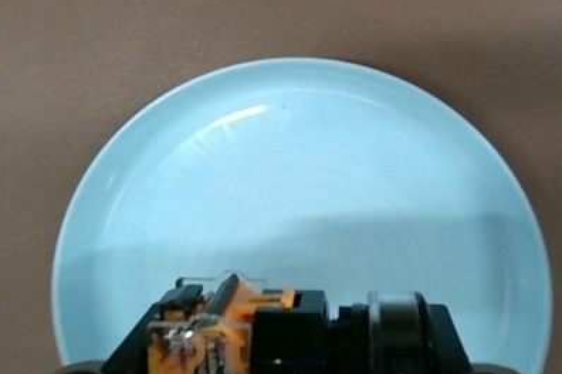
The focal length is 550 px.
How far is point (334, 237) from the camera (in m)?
0.214
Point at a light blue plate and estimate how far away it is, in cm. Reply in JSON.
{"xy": [301, 173], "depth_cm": 21.1}
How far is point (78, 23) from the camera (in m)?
0.215
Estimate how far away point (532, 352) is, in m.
0.206
